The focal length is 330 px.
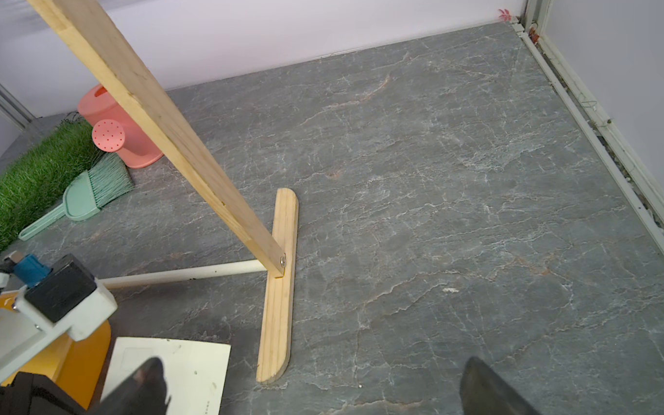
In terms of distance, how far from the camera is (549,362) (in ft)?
0.981

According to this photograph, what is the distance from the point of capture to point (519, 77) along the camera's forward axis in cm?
51.8

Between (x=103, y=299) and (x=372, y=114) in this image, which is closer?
(x=103, y=299)

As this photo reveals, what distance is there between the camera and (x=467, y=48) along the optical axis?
58.6 cm

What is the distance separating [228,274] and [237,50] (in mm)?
468

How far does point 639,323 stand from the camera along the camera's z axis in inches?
12.02

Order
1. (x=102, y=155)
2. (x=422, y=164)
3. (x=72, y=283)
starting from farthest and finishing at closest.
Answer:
(x=102, y=155), (x=422, y=164), (x=72, y=283)

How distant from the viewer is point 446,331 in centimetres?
32.6

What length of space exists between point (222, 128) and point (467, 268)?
45.8cm

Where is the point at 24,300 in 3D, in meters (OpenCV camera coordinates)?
(-0.190, 0.053, 0.190)

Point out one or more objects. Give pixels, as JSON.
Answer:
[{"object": "pink watering can", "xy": [123, 131]}]

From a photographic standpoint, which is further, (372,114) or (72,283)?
(372,114)

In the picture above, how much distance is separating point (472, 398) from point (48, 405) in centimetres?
28.0

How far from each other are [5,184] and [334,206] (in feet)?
1.940

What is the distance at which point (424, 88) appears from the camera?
545 millimetres

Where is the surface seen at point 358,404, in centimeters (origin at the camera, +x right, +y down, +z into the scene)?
(2.2, 16.4, 30.3)

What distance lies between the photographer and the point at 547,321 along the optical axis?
0.317 meters

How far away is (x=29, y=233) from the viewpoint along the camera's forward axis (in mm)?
513
